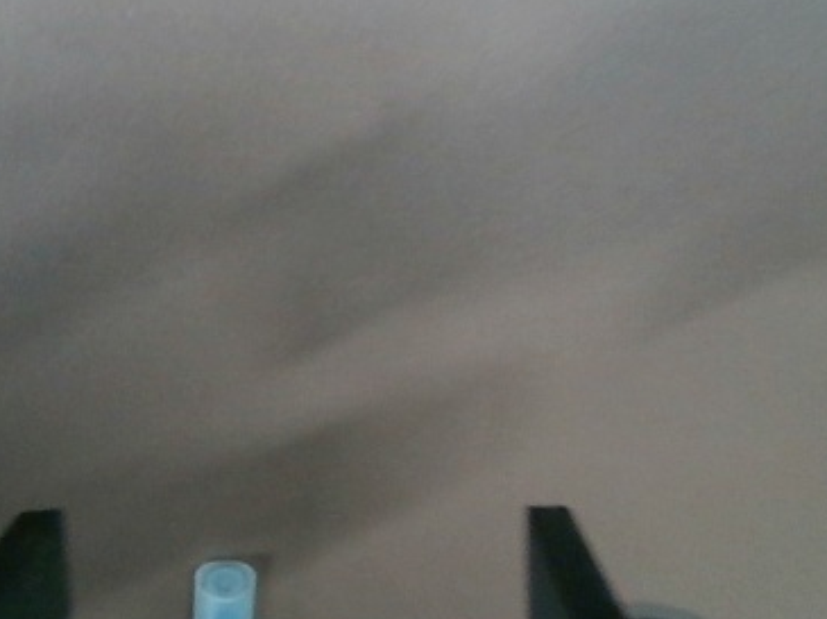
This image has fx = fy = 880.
**Question:** gripper pushed 5 in where it points... still short of the blue marker @ [225, 583]?
**Answer:** No

**Question:** Follow the gripper's pointing line: does it get within 0.8 in of the blue marker @ [225, 583]?
**Answer:** No

